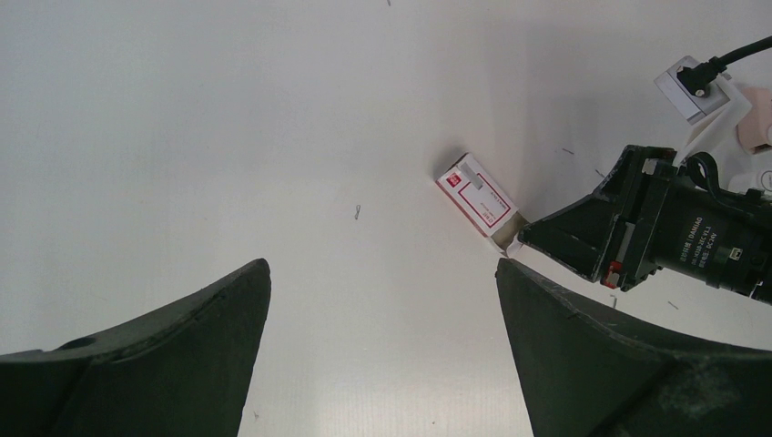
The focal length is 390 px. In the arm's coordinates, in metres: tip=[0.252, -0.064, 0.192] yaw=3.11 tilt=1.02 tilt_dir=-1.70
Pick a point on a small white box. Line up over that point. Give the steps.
Small white box: at (467, 184)
Spot straight below the gripper: (350, 269)
Error right in the image: about 0.103 m
Error up in the image: about 0.075 m
Image right, in the arm's axes = (cos(yaw), sin(yaw)) = (cos(3.11), sin(3.11)) = (-1.000, 0.032)
Image up, in the arm's axes = (-sin(yaw), cos(yaw)) = (-0.032, -1.000)
Move = error right * image right + error up * image up = 0.103 * (-1.000, 0.032) + 0.075 * (-0.032, -1.000) = (-0.105, -0.072) m
New position = tip + move = (0.252, -0.064) + (-0.105, -0.072) = (0.147, -0.136) m
Distance to move = sqrt((-0.105)^2 + (-0.072)^2) = 0.127 m
Lined up before the move (within 0.02 m)? 0.127 >= 0.02, so no
